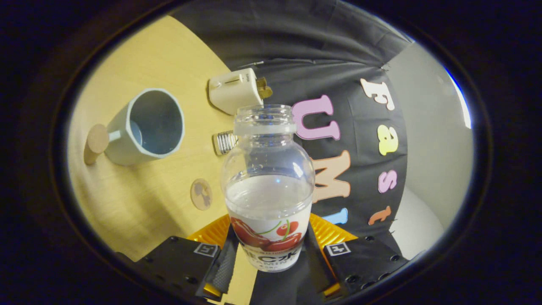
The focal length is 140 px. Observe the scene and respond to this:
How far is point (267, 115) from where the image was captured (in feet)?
0.28

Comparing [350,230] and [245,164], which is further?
[350,230]

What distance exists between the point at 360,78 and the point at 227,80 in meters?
1.07

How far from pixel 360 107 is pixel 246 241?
3.575 ft

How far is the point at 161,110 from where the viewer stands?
0.12 m

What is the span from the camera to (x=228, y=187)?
0.290ft

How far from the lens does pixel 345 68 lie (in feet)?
2.57

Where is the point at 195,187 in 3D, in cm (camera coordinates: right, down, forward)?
(-19.4, 8.4, 29.4)

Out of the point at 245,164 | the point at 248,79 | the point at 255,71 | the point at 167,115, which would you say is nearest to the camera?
the point at 245,164

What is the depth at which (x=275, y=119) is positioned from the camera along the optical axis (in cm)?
8.5

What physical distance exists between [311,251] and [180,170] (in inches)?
11.89

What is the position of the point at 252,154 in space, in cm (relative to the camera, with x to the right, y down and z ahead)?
(-1.4, -0.2, 8.7)

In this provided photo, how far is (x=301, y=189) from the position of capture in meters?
0.09

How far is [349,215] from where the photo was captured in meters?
0.87

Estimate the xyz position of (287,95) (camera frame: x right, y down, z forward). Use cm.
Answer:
(8.6, -47.0, 82.0)

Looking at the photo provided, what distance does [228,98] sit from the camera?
385 mm

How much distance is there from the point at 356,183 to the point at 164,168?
103.6 cm

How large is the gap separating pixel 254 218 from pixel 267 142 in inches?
2.23

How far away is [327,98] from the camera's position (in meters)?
0.81

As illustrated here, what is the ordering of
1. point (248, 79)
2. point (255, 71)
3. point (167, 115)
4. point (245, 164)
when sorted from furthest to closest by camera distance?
point (255, 71) > point (248, 79) > point (167, 115) > point (245, 164)

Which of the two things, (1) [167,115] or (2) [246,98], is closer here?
(1) [167,115]

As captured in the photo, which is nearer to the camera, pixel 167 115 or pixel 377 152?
pixel 167 115
